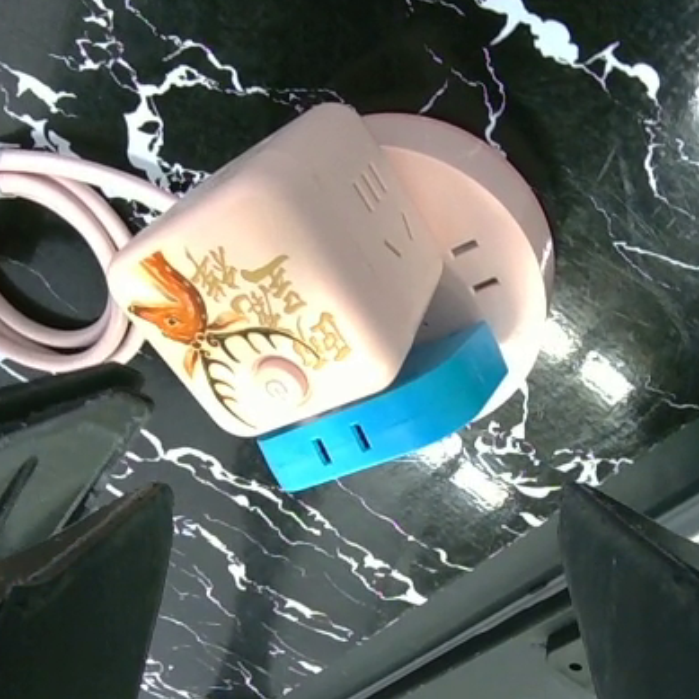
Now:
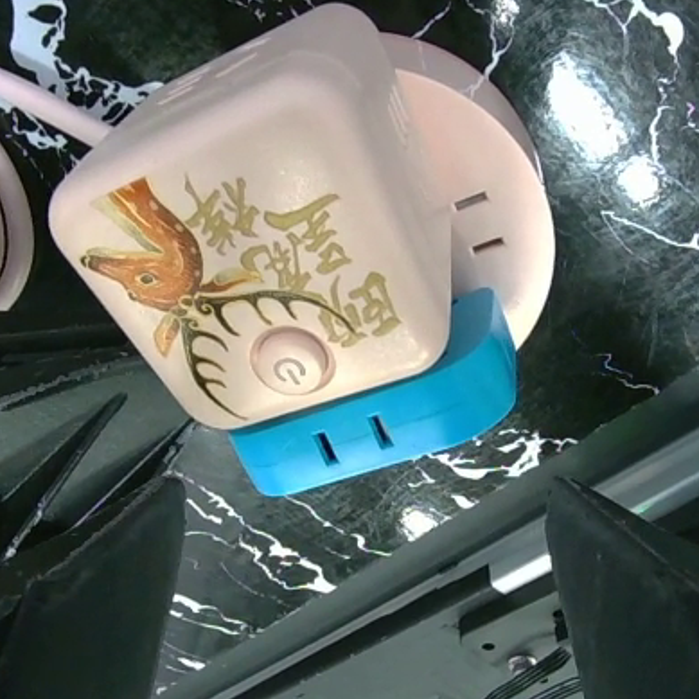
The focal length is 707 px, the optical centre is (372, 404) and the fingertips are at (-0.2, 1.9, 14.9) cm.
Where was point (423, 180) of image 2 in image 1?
[401, 235]
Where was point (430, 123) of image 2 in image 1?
[420, 186]
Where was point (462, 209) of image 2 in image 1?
[459, 255]
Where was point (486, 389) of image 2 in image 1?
[445, 400]
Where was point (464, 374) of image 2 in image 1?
[423, 389]
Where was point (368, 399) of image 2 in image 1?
[348, 411]
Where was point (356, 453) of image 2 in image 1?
[345, 455]
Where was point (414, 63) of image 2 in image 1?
[406, 138]
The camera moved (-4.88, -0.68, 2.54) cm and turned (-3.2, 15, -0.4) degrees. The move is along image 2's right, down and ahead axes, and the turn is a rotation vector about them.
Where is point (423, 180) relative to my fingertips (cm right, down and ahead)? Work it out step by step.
Same point in image 1: (401, 235)
Lens distortion: small
Without the rotation = (401, 235) rotated by (3.2, -15, 0.4) degrees = (214, 187)
Disparity in x = 214 - 423 = -209 px
Pixels from centre = 214 - 372 = -158 px
Depth = (focal length * move right - pixels from centre * move ahead) / disparity = (707 * (-4.88) - (-158) * 2.54) / (-209) = (-3450.16 - (-401.32)) / (-209) = -3048.84 / (-209) = 14.6 cm
Right of the camera = (x - centre x) * depth / focal length = (423 - 372) * 14.6 / 707 = 1.1 cm
Down from the camera = (y - centre y) * depth / focal length = (180 - 404) * 14.6 / 707 = -4.6 cm
From the fingertips = (right, down, depth) - fingertips = (1.1, -4.6, 14.6) - (-0.2, 1.9, 14.9) = (1.3, -6.5, -0.3) cm
Would closing now pinch that exact spot? no
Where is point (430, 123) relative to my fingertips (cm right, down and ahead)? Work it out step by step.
Same point in image 1: (420, 186)
Lens distortion: small
Without the rotation = (420, 186) rotated by (3.2, -15, 0.4) degrees = (234, 137)
Disparity in x = 234 - 430 = -196 px
Pixels from centre = 234 - 372 = -138 px
Depth = (focal length * move right - pixels from centre * move ahead) / disparity = (707 * (-4.88) - (-138) * 2.54) / (-196) = (-3450.16 - (-350.52)) / (-196) = -3099.64 / (-196) = 15.8 cm
Right of the camera = (x - centre x) * depth / focal length = (430 - 372) * 15.8 / 707 = 1.3 cm
Down from the camera = (y - centre y) * depth / focal length = (123 - 404) * 15.8 / 707 = -6.3 cm
From the fingertips = (right, down, depth) - fingertips = (1.3, -6.3, 15.8) - (-0.2, 1.9, 14.9) = (1.5, -8.2, 0.9) cm
Would closing now pinch that exact spot? no
